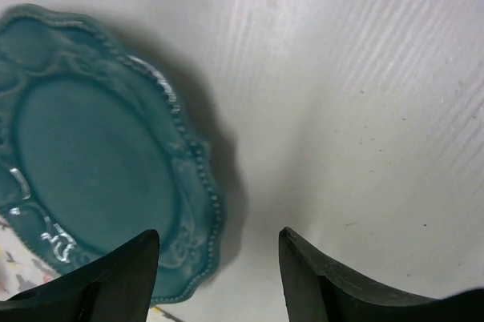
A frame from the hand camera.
Prompt: Which direction and how far sideways to align the fingertips with the teal plate at (89, 156)?
Options: 84 millimeters left | 84 millimeters right
Response: 84 millimeters left

Prompt: Give the depth of the teal plate at (89, 156) relative to the camera.
Options: 642 millimeters | 201 millimeters | 436 millimeters | 296 millimeters
Response: 201 millimeters

